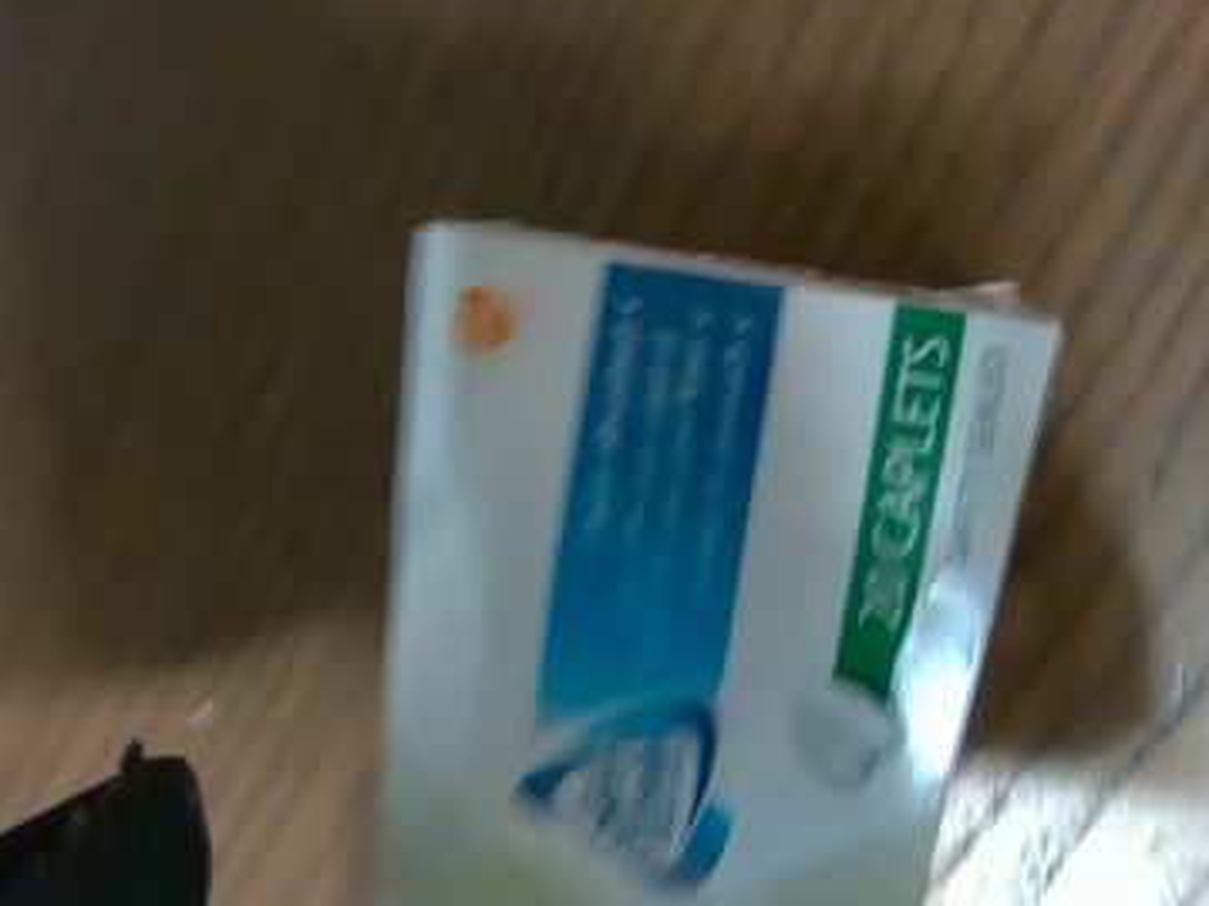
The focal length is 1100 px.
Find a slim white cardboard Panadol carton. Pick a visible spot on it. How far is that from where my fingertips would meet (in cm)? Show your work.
Where the fingertips would meet: at (738, 858), depth ≈ 9.5 cm
Slim white cardboard Panadol carton: at (719, 442), depth ≈ 8.4 cm
Ahead = object depth - fingertip depth = 8.4 - 9.5 = -1.1 cm
Right of the fingertips ≈ -0.1 cm
Down from the fingertips ≈ -3.6 cm
Straight-line distance = √(ahead² + right² + down²) = √((-1.1)² + (-0.1)² + (-3.6)²) = 3.8 cm
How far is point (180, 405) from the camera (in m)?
0.119
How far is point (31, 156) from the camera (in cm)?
11.6
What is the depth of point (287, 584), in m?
0.121
